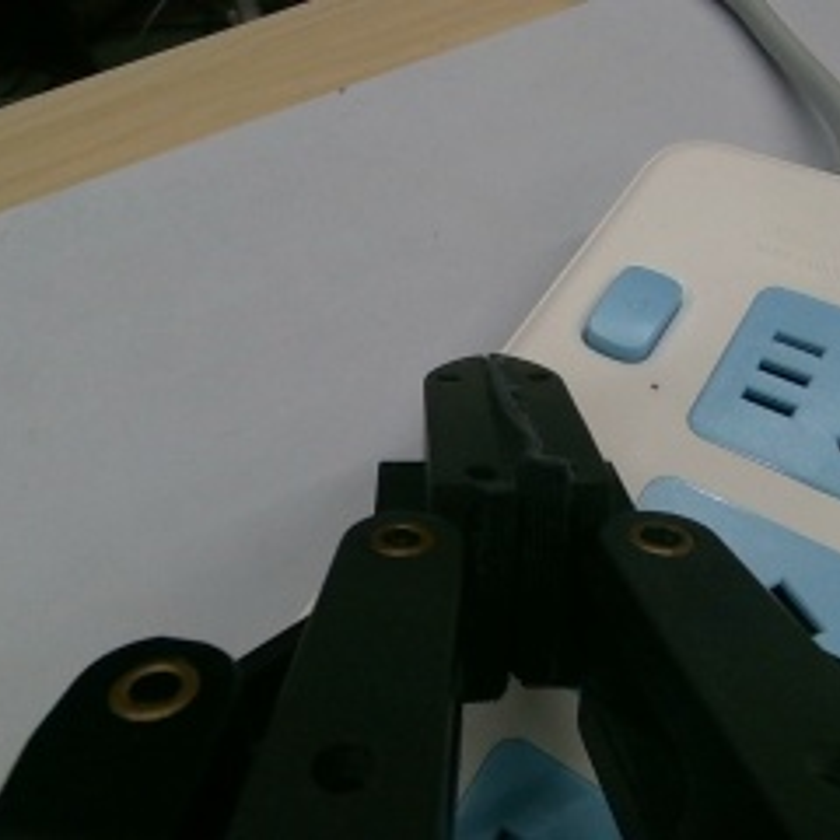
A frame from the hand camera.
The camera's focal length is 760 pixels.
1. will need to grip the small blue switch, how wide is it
1.1 cm
